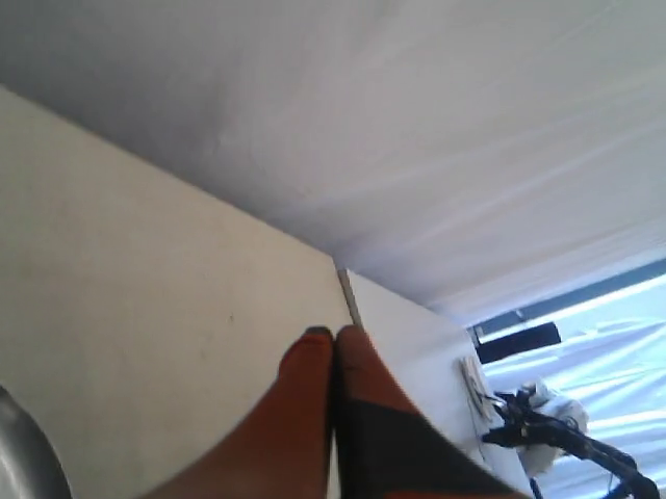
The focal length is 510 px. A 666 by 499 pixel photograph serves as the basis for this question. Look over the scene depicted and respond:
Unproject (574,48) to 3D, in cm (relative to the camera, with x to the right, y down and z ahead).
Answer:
(41.8, -30.5, 88.5)

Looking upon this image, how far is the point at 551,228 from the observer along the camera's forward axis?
5.424 ft

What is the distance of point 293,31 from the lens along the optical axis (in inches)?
27.37

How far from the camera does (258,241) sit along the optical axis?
85.9cm

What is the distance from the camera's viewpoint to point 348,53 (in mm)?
756

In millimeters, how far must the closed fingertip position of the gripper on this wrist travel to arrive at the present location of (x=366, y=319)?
1060

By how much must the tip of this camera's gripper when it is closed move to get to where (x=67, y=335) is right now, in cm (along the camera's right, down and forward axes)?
(-22.1, 5.9, 31.1)

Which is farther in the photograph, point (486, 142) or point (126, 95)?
point (486, 142)

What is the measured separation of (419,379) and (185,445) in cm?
97.1

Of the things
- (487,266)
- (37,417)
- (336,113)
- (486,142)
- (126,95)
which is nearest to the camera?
(37,417)

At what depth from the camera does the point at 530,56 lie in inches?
34.44

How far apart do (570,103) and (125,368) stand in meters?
0.950

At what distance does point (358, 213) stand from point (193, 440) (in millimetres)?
777

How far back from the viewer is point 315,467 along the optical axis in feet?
0.213

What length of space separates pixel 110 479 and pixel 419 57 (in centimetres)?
68.7

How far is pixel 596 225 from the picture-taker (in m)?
1.739

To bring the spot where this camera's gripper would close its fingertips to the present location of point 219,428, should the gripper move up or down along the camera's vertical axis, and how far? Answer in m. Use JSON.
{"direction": "down", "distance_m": 0.185}

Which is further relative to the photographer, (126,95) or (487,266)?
(487,266)

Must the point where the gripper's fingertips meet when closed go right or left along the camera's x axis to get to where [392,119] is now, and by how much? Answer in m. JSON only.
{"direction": "right", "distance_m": 0.111}

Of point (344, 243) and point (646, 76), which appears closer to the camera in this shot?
point (646, 76)

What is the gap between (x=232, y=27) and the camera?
66.2 cm

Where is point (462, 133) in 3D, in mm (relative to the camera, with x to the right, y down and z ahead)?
(265, -187, 1031)

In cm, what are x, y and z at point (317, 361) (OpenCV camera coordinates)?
(-0.2, 2.5, 9.7)

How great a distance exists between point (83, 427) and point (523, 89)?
87.9 centimetres

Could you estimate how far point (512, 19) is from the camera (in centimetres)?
78.8

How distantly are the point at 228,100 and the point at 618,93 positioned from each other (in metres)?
0.790

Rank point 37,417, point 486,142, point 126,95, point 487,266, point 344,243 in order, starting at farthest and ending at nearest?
point 487,266 → point 344,243 → point 486,142 → point 126,95 → point 37,417
